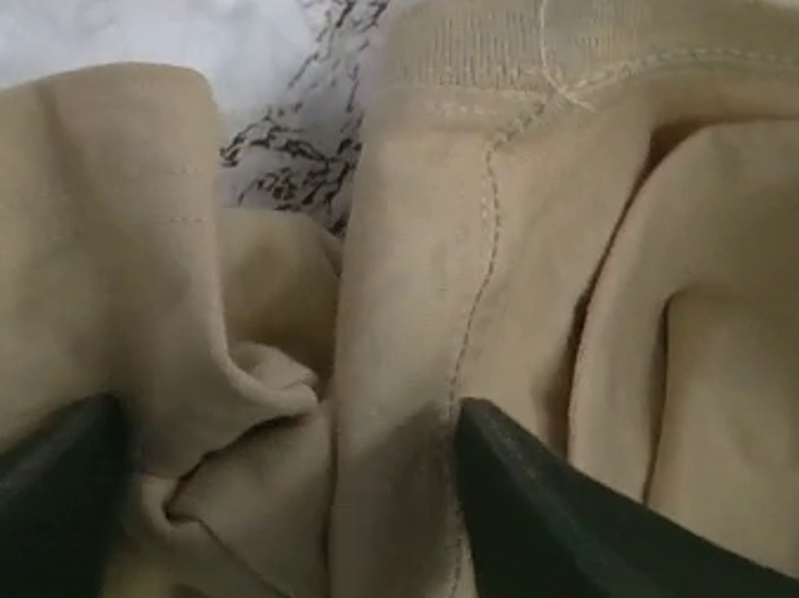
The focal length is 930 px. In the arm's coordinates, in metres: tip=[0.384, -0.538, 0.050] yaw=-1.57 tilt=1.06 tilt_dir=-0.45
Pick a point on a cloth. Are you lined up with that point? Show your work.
Cloth: at (741, 239)
Spot straight below the gripper: (278, 421)
Offset right in the image ≈ 0.075 m
Offset up in the image ≈ 0.030 m
Image right, in the arm's axes = (cos(yaw), sin(yaw)) = (cos(-1.57), sin(-1.57)) = (0.001, -1.000)
Image up, in the arm's axes = (-sin(yaw), cos(yaw)) = (1.000, 0.001)
Move = offset right · image right + offset up · image up = 0.075 · (0.001, -1.000) + 0.030 · (1.000, 0.001) = (0.030, -0.075) m
New position = tip + move = (0.384, -0.538) + (0.030, -0.075) = (0.414, -0.613) m
Length of the move = √(0.030² + (-0.075)²) = 0.081 m
Lined up (within 0.02 m)? 0.081 ≥ 0.02, so no
